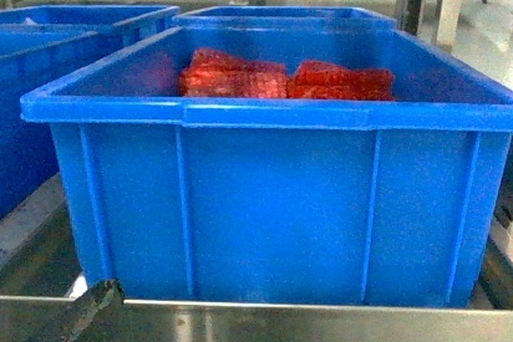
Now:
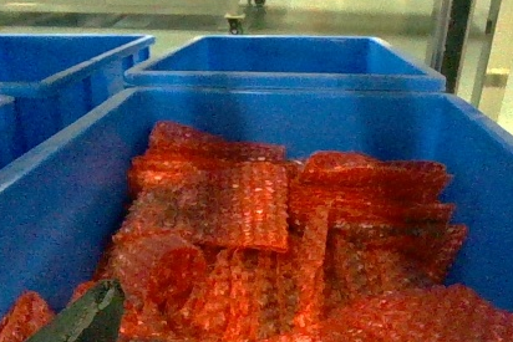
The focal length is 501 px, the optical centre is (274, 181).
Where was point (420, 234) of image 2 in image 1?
hidden
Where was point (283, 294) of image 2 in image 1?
hidden
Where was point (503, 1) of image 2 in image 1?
out of view
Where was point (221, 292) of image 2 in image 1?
hidden
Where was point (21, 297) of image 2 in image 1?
hidden
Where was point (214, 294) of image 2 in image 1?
hidden
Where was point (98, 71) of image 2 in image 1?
[144, 25]
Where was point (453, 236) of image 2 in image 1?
hidden
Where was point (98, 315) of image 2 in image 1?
on the gripper
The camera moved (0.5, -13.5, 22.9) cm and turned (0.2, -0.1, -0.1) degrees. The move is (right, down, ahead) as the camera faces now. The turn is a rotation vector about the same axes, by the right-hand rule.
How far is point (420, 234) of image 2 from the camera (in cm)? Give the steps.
In image 1: hidden, so can't triangulate
Depth ~ 44.3 cm
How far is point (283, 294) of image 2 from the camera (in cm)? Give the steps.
In image 1: hidden, so can't triangulate
Depth ~ 34.1 cm
